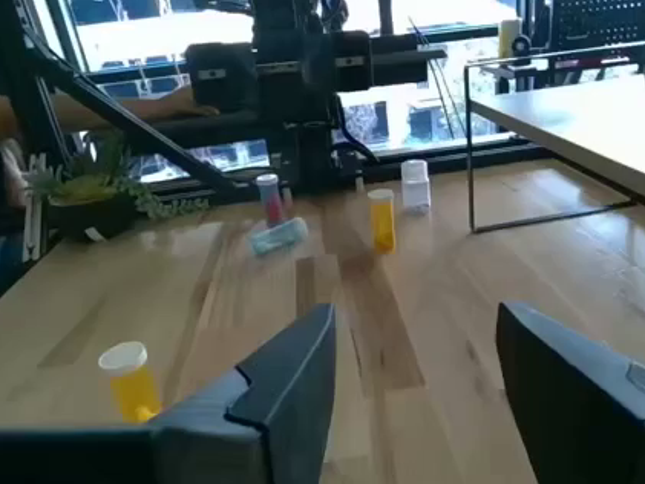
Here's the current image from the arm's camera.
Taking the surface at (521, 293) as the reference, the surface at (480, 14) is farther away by 284.1 centimeters.
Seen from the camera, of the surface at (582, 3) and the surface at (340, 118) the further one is the surface at (582, 3).
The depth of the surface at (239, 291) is 49.3 centimeters.
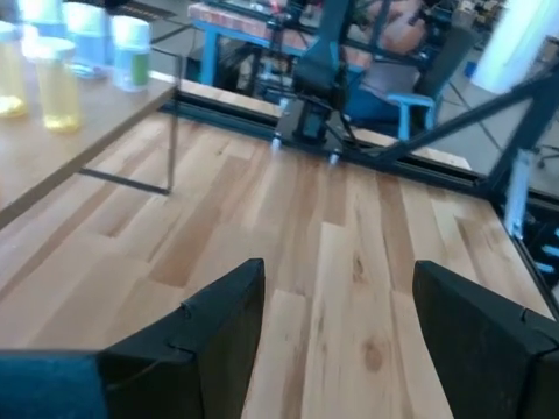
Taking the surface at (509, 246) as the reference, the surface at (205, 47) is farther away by 106.0 centimeters.
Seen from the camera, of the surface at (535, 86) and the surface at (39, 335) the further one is the surface at (535, 86).
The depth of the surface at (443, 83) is 167.3 centimeters.
